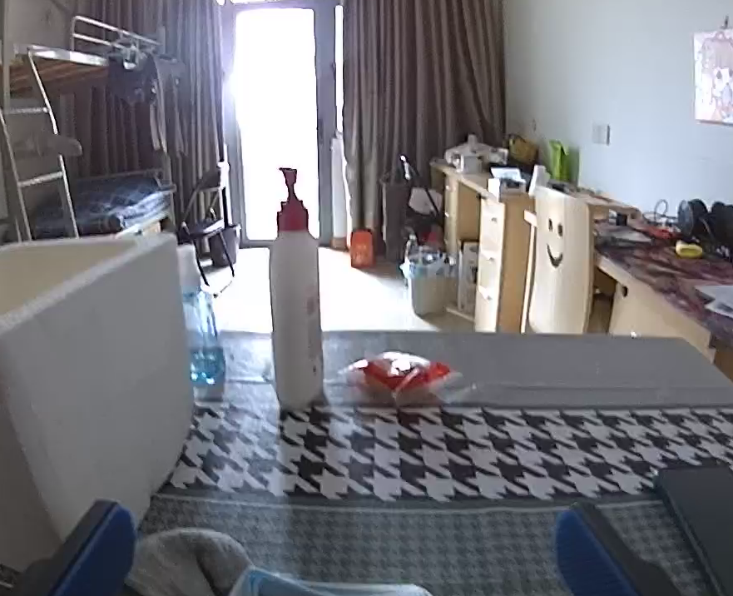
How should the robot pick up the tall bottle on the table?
Grip its body, keep it upright
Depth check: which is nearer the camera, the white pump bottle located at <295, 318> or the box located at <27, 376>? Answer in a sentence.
That would be the box.
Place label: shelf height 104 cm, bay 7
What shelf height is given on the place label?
104 cm
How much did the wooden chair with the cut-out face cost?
I can't tell its price from a photo.
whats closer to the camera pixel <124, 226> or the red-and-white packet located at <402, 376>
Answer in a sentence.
That would be the red-and-white packet located at <402, 376>.
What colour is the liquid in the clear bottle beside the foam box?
Light blue
